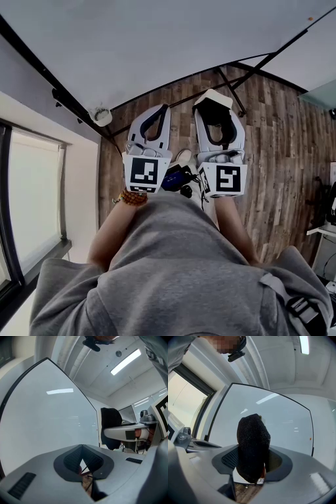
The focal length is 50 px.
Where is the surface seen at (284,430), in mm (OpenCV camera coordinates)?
(279, 94, 377)

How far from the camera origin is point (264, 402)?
43.3cm

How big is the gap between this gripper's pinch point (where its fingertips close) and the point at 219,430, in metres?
0.308

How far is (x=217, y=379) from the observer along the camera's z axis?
487mm

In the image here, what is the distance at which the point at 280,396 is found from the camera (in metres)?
0.491

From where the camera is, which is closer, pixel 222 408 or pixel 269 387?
pixel 222 408

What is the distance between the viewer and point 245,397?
424mm

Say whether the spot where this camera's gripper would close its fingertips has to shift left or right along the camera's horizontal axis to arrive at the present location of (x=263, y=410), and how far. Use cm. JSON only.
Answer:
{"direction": "right", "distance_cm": 10.5}

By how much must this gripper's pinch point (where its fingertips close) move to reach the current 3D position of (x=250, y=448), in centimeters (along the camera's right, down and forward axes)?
(0.5, -0.2, -2.4)

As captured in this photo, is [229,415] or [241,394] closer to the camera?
[229,415]

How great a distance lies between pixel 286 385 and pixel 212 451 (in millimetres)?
2531

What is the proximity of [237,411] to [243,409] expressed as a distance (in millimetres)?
48

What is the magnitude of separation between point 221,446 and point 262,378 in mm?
940

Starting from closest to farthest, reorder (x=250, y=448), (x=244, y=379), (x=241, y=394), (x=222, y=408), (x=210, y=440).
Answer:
(x=250, y=448), (x=210, y=440), (x=222, y=408), (x=241, y=394), (x=244, y=379)

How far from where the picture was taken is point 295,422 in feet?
1.381

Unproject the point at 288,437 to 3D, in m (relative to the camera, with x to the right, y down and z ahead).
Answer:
(0.323, 0.157, 0.365)

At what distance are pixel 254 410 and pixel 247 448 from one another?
0.336m

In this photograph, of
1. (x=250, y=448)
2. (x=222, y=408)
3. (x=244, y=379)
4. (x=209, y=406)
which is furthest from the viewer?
(x=244, y=379)

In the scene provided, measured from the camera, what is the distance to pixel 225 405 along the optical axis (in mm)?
378

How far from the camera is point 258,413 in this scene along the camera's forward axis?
38.9 centimetres

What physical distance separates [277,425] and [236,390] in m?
0.488

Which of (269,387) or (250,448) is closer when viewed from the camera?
(250,448)

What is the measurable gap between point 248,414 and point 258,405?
11.9 cm

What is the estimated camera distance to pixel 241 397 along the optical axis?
0.416 m

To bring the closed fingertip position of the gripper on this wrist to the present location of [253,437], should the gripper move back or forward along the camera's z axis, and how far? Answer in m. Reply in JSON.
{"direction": "back", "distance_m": 0.025}

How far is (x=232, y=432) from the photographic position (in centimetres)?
32.7

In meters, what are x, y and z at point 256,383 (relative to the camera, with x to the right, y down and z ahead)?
(0.076, -0.615, 0.733)
